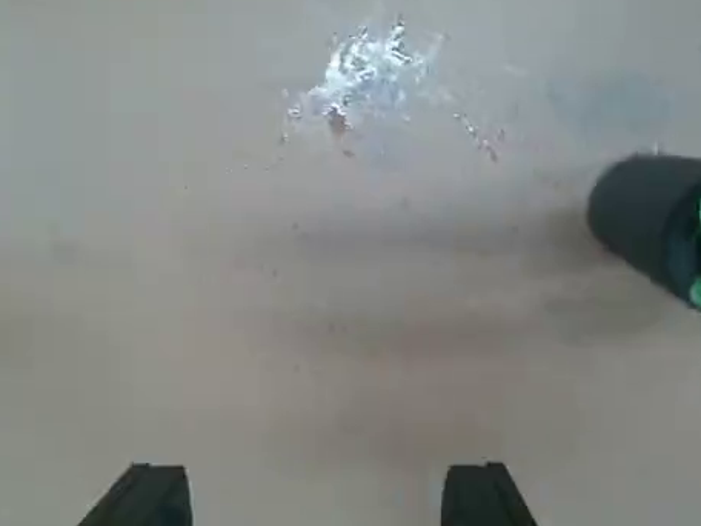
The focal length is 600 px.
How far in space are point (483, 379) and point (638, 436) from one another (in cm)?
16.7

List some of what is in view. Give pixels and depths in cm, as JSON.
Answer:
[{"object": "vase", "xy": [655, 216], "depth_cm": 37.9}]

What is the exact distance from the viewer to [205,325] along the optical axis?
2.004 feet

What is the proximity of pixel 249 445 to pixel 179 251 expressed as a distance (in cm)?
22.0

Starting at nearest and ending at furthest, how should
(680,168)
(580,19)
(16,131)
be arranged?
(680,168) < (580,19) < (16,131)

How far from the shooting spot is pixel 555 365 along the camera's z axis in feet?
1.89

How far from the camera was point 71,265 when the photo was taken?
613mm

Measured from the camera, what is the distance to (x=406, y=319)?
58.4cm

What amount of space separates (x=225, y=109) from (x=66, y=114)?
15.7 centimetres

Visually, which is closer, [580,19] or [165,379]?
[580,19]

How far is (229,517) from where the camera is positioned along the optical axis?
0.66 meters

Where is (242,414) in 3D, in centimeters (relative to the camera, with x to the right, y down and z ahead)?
(-11.5, 16.1, 62.8)

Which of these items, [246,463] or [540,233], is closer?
[540,233]

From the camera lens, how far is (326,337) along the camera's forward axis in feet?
1.96

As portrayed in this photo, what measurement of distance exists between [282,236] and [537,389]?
295 mm

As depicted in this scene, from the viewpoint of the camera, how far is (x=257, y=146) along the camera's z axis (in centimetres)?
56.5

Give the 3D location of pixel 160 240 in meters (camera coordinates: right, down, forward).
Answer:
(-0.189, -0.022, 0.596)

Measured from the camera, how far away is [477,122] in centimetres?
53.7
